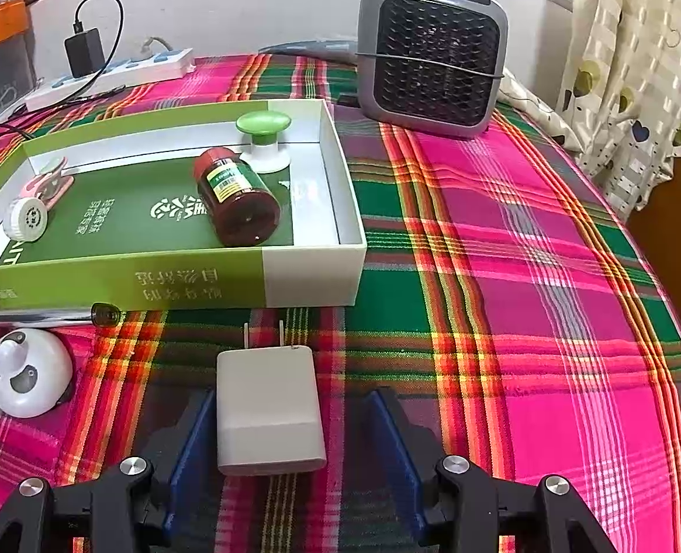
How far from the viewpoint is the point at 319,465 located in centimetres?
9.7

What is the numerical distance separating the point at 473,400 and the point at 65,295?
17.5 cm

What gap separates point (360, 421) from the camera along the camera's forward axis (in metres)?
0.120

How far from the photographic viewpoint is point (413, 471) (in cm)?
7.5

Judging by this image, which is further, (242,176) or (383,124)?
(383,124)

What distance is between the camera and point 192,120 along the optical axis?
213 mm

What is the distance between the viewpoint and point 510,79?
0.387 meters

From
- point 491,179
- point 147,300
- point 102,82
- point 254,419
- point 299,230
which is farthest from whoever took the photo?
point 102,82

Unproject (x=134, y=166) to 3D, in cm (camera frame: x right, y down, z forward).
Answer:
(-14.0, -8.0, 21.3)

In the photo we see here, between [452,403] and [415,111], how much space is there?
0.733ft

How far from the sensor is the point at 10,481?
3.01 inches

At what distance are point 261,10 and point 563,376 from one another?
25.59 inches

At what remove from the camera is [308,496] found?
0.100m

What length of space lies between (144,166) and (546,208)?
28.6 cm

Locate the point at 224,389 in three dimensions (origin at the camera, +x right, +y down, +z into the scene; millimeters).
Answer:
(-36, 35, 104)

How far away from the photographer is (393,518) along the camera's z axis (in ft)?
0.320

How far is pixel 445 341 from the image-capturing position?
0.146 meters

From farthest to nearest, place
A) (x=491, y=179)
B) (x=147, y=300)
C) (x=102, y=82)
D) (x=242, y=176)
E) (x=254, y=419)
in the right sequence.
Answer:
(x=102, y=82), (x=491, y=179), (x=242, y=176), (x=147, y=300), (x=254, y=419)

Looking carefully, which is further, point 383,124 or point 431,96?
point 383,124

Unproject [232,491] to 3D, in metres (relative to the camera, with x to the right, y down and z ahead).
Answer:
(-0.033, 0.069, 0.098)

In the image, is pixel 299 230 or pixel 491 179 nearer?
pixel 299 230

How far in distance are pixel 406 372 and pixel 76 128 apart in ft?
0.873

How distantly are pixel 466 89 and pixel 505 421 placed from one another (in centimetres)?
23.7
